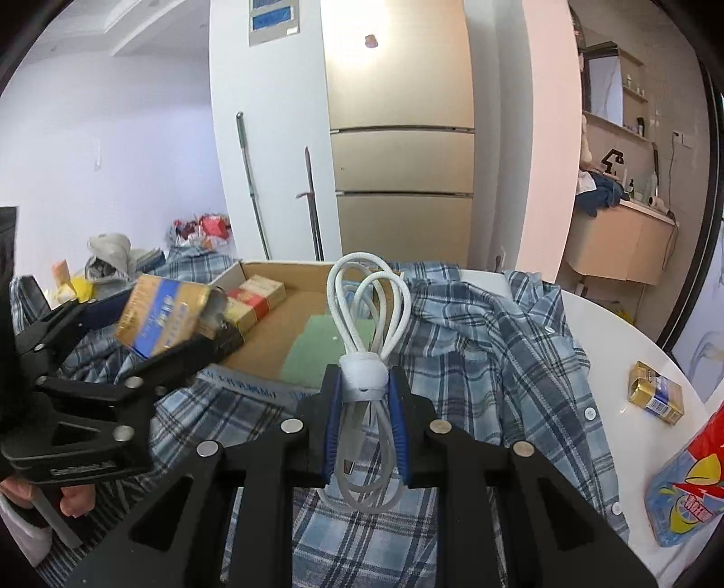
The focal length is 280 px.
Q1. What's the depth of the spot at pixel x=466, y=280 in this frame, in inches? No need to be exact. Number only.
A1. 15

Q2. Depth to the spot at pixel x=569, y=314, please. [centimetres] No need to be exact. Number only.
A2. 30

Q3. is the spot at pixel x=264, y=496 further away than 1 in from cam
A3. Yes.

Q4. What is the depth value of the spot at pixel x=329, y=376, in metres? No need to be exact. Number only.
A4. 0.11

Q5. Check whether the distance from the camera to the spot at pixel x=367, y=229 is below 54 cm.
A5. No.

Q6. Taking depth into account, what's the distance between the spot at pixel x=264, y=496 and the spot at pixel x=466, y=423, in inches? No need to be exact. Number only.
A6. 8

